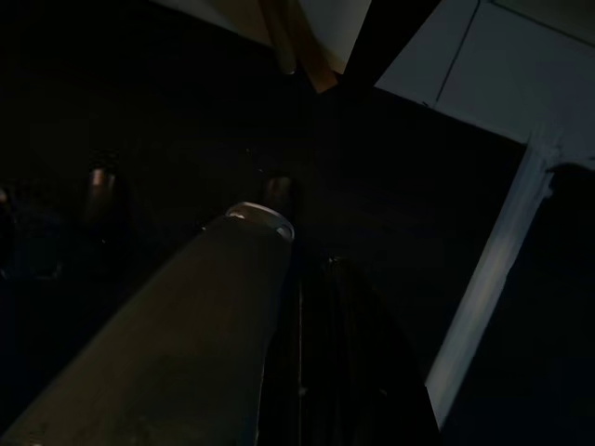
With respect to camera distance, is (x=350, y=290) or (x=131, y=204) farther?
(x=131, y=204)

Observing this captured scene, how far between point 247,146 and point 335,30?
0.227 meters

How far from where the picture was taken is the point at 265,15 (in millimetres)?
470

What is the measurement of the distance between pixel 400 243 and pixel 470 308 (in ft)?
0.543

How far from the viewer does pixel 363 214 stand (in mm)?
612

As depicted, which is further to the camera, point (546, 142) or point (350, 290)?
point (546, 142)

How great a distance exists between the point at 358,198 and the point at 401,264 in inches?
5.17

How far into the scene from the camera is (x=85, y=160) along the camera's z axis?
616 millimetres

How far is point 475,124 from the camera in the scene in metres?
0.602

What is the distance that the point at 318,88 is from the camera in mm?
597

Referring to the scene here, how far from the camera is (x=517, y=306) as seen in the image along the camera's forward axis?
622 millimetres

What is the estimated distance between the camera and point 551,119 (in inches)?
23.52

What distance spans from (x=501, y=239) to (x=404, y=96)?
28.4 centimetres

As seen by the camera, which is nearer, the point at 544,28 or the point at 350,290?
the point at 350,290

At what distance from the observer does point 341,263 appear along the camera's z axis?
92 millimetres

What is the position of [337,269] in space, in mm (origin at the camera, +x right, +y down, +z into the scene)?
(9, 13, 89)

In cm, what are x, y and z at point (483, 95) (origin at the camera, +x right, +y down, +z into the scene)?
(29.7, -19.3, 59.6)

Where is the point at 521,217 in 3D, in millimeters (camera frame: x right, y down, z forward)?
(365, 3, 611)

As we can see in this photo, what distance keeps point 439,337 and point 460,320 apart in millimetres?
47

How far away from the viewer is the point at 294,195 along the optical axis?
2.009 ft

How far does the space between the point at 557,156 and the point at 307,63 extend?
0.429 m
